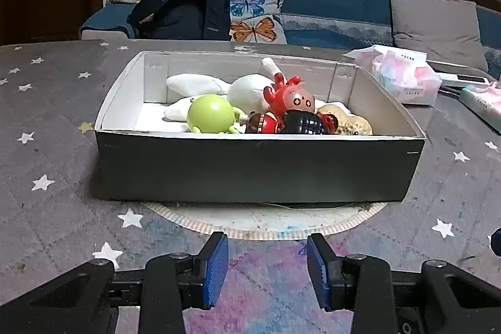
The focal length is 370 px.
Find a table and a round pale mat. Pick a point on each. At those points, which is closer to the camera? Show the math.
Table: pixel (21, 200), depth ≈ 27.8 cm
Round pale mat: pixel (266, 217), depth ≈ 30.7 cm
Comparison: 27.8 < 30.7
Answer: table
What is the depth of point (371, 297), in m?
0.080
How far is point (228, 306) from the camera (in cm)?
23.0
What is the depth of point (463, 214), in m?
0.332
